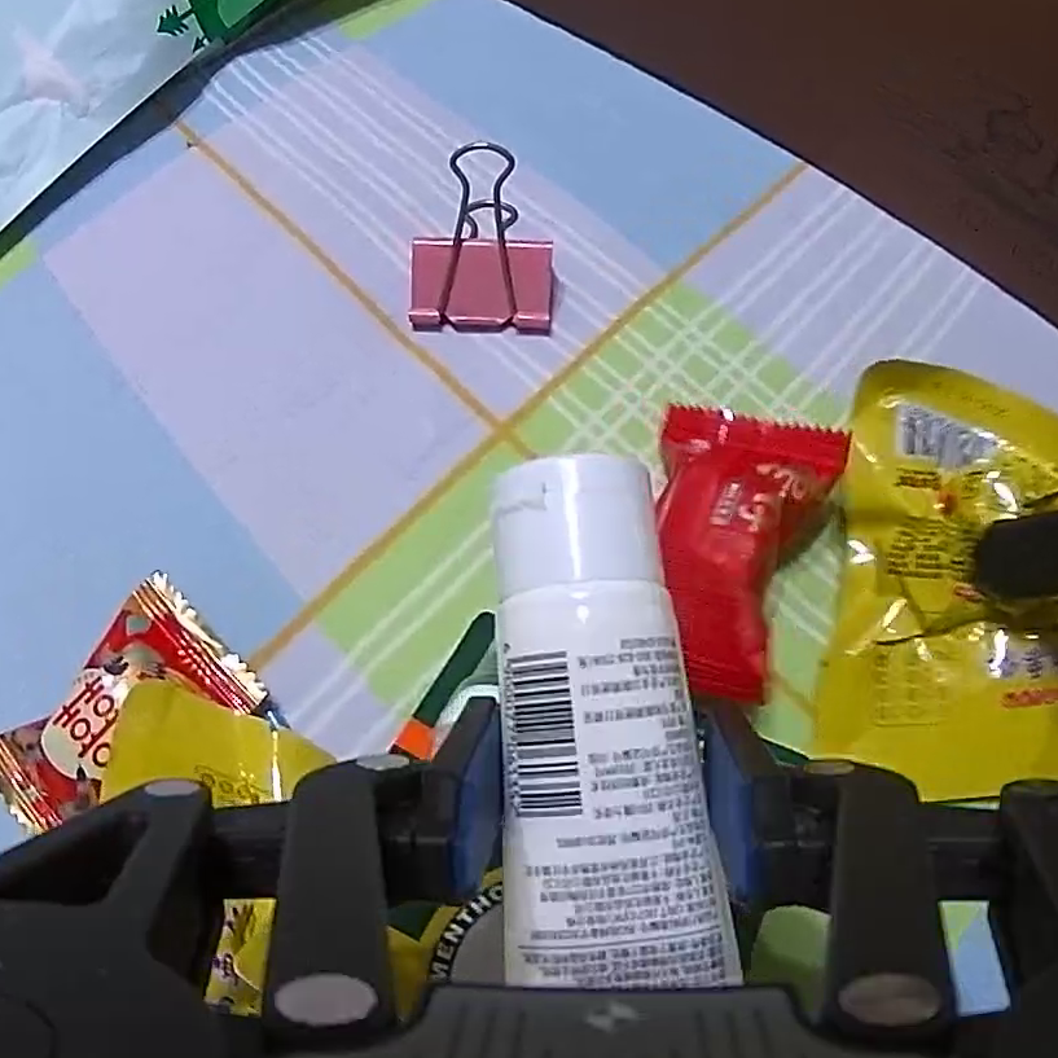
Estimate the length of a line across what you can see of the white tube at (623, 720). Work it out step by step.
Real size: about 2.9 cm
Opposite edges: (501, 724), (693, 719)
Apparent size = sqrt((693 - 501)^2 + (724 - 719)^2) = 192 px
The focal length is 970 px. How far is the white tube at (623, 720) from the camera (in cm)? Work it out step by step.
Distance from the camera = focal length * real size / apparent size = 970 * 2.9 / 192 = 14.7 cm
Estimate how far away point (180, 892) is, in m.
0.074
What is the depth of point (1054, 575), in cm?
18.8
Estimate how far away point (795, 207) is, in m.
0.310
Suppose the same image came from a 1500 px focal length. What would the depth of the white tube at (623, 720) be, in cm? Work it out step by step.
Distance from the camera = focal length * real size / apparent size = 1500 * 2.9 / 192 = 22.7 cm
